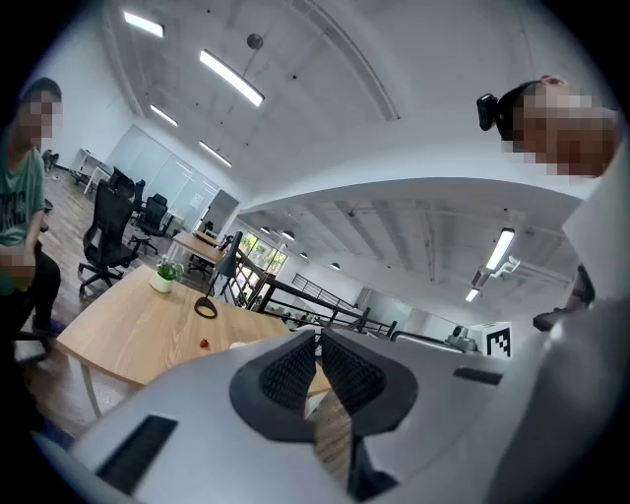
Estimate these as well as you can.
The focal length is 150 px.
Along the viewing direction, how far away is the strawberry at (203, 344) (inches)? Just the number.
18.7
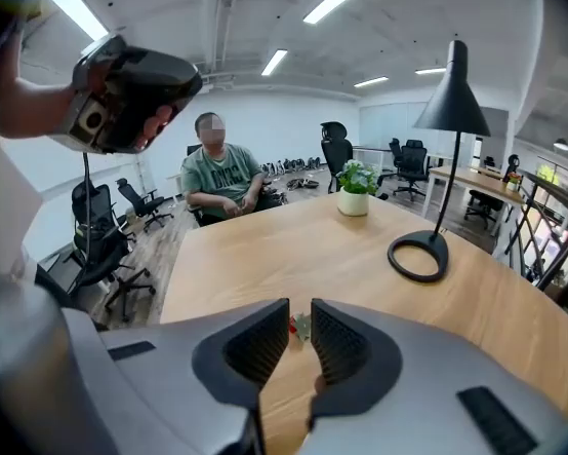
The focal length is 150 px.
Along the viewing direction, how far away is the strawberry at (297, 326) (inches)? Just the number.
8.0
